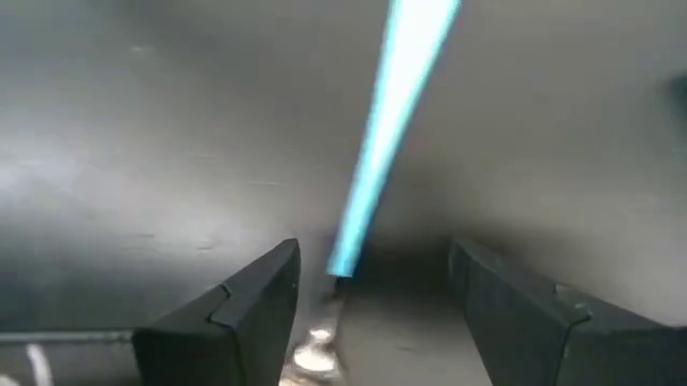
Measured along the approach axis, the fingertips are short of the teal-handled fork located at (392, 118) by 29 millimeters.
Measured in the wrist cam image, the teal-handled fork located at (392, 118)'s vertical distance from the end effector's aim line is 39 millimeters up.
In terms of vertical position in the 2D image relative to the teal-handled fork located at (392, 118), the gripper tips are further down.
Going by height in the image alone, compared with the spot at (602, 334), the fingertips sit higher.
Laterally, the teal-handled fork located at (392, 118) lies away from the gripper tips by 6 millimeters right.
